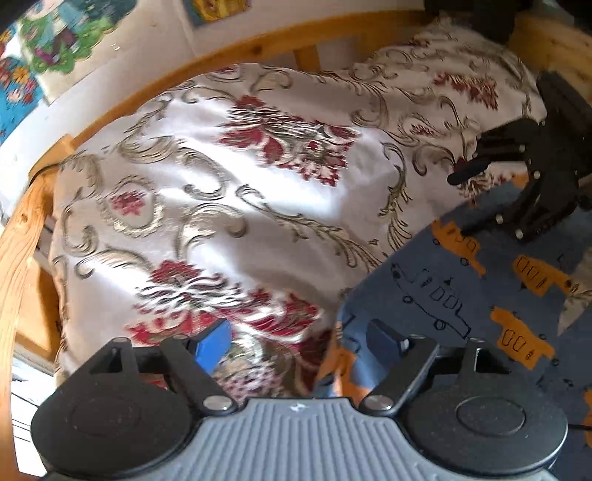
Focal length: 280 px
Q: What's the z-distance of the flowery bedspread at pixel (229, 207) from the camera? Answer in inches. A rough figure will do. Reply in plain English.
A: Relative to the camera, the flowery bedspread at pixel (229, 207) sits at a depth of 9 in.
Q: Distance of the spot at pixel (215, 231) from the lens? Answer in inches. A rough figure will do. Reply in plain English.
A: Along the camera's viewing axis, the spot at pixel (215, 231) is 9 in out.
Q: In this image, which is closer: the spot at pixel (432, 86) or the spot at pixel (119, 121)? Reply in plain English.
A: Comparing the spot at pixel (432, 86) with the spot at pixel (119, 121), the nearer to the camera is the spot at pixel (119, 121).
